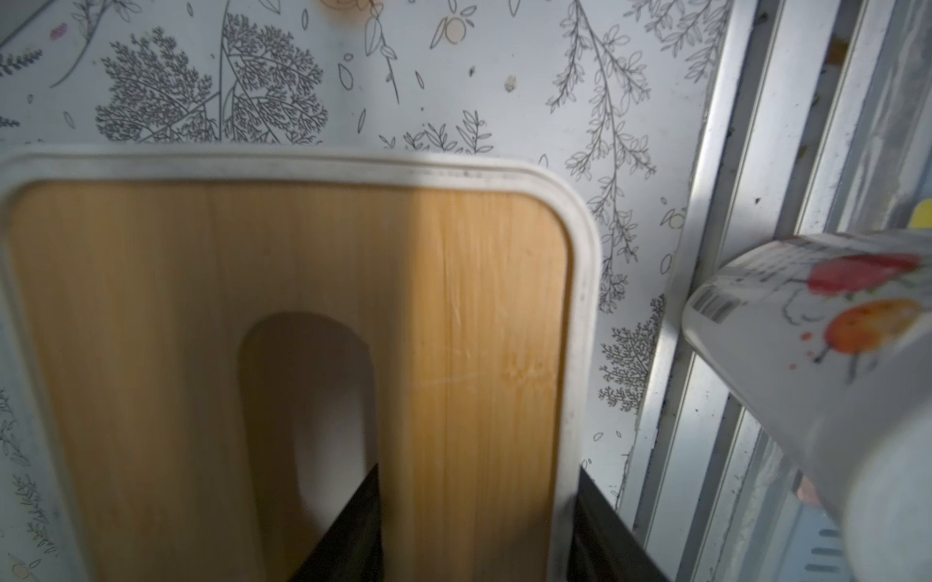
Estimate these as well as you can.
how much the gripper must go left-right, up-down and front-back for touching the wood lid at (474,301)? Answer: That's 0.1 centimetres to the right, 5.4 centimetres up and 0.1 centimetres back.
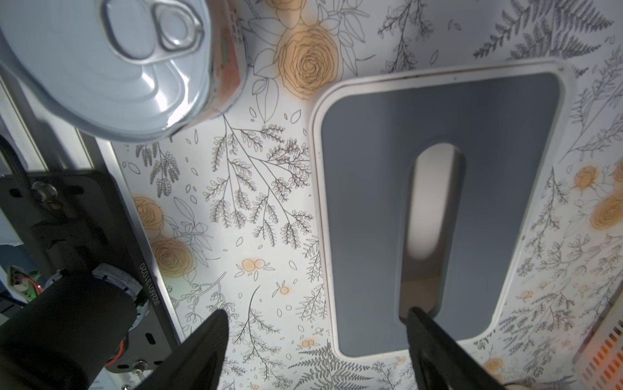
how much the gripper must go left-right, up-down and front-back for touching the can at (118,60)? Answer: That's 7.2 centimetres to the left, 9.2 centimetres up and 2.9 centimetres forward.
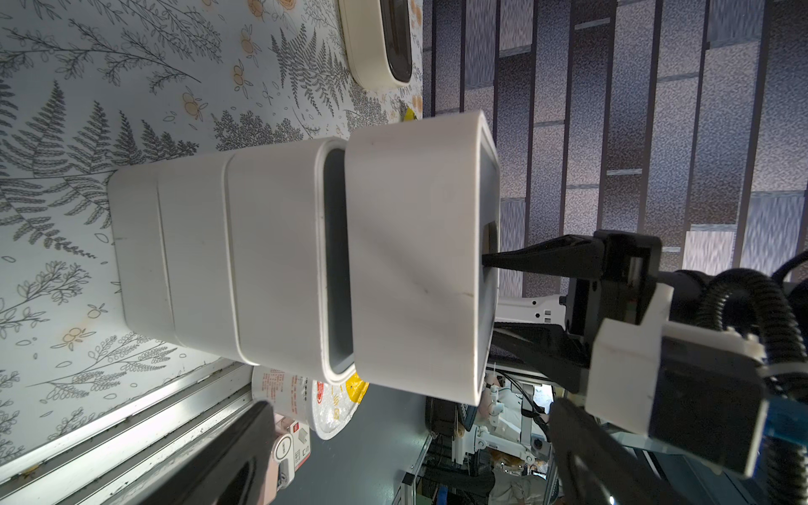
how much the gripper must go left-right, up-down and front-back for touching the grey lid at (336,262)? Answer: That's 3.5 centimetres to the left, 2.0 centimetres up and 5.9 centimetres forward.
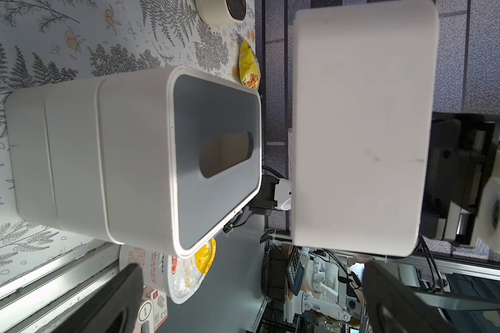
how much the gripper must go left-right, up-down and front-back for touching the floral cloth at (12,13)? Answer: That's 21.1 centimetres to the left, 9.4 centimetres up and 16.7 centimetres forward.
